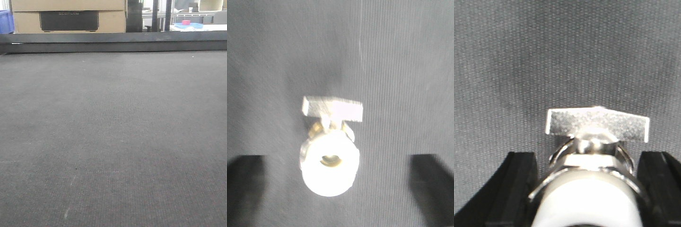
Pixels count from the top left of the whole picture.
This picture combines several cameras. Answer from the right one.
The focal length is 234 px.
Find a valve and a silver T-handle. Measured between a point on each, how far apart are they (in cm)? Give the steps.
Valve: at (587, 199), depth ≈ 7.8 cm
Silver T-handle: at (597, 123), depth ≈ 11.3 cm
Offset across the image ≈ 2.3 cm
Depth offset = 11.3 - 7.8 = 3.5 cm
Total distance = sqrt(offset across the image^2 + depth offset^2) = sqrt(2.3^2 + 3.5^2) = 4.2 cm
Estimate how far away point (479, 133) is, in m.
0.171
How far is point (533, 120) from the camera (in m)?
0.170
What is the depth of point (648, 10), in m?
0.153
